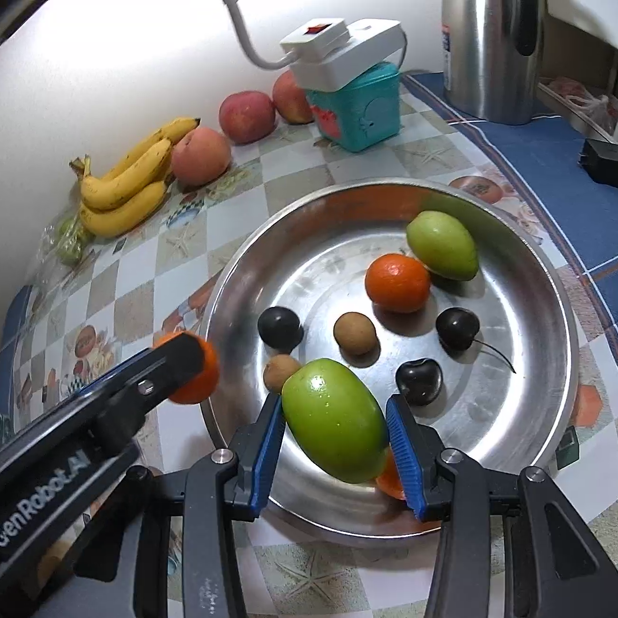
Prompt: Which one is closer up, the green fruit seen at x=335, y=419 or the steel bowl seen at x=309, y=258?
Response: That would be the green fruit.

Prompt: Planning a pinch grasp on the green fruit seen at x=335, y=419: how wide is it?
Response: Somewhere near 3.4 cm.

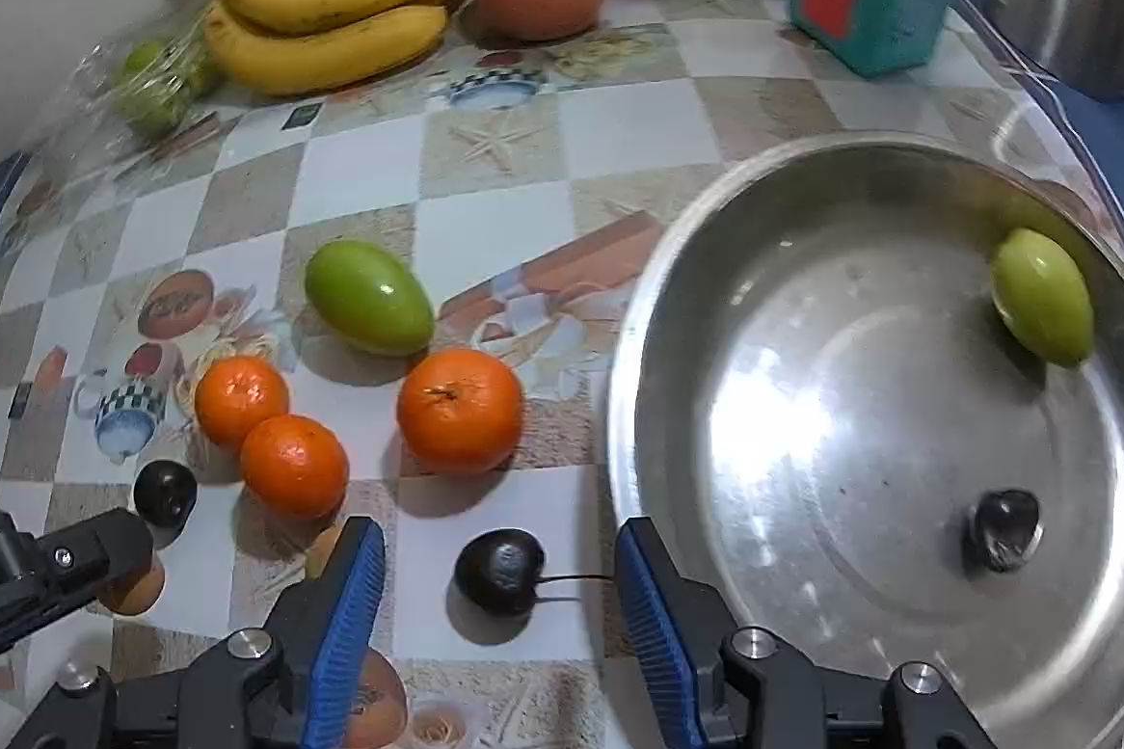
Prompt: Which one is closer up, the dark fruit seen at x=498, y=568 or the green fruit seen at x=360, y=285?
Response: That would be the dark fruit.

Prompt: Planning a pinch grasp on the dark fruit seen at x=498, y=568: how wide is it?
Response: Somewhere near 2.3 cm.

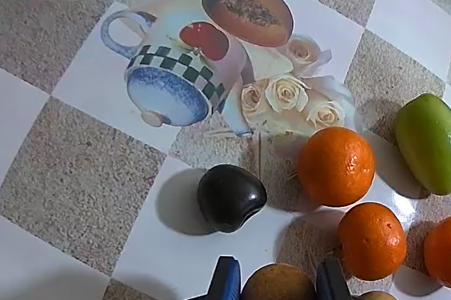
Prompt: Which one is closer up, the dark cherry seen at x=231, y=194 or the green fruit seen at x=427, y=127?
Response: That would be the dark cherry.

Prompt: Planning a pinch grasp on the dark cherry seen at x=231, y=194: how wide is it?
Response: Somewhere near 2.7 cm.

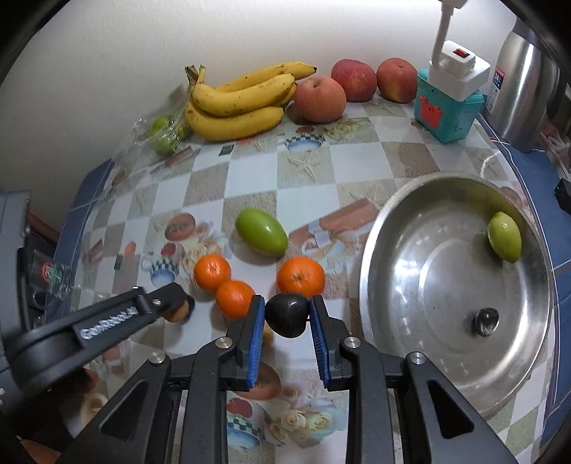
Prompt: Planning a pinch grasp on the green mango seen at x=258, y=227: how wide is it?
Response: Somewhere near 3.4 cm.

